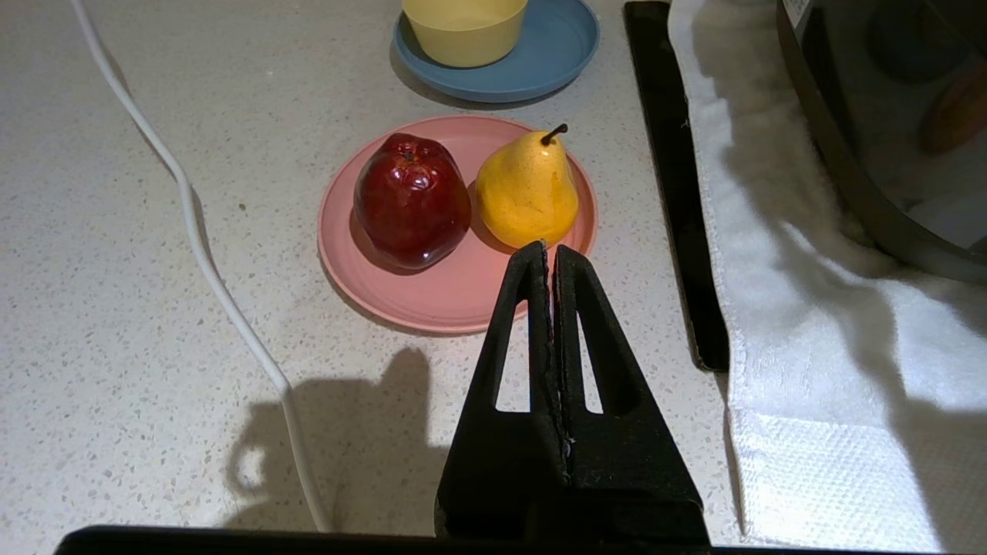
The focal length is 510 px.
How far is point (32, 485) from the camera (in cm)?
28.5
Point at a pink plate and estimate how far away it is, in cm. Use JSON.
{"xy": [440, 299], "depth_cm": 34.2}
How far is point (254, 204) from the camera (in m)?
0.396
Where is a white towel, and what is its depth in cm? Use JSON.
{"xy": [858, 403], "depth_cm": 30.2}
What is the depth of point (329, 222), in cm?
36.0
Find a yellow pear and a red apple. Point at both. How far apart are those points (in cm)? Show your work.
Yellow pear: at (526, 187), depth: about 31.4 cm
Red apple: at (412, 210), depth: about 30.0 cm
Gap in the image plane: about 7.0 cm
Depth gap = 31.4 - 30.0 = 1.4 cm
Straight-line distance = sqrt(gap in the image plane^2 + depth gap^2) = sqrt(7.0^2 + 1.4^2) = 7.1 cm
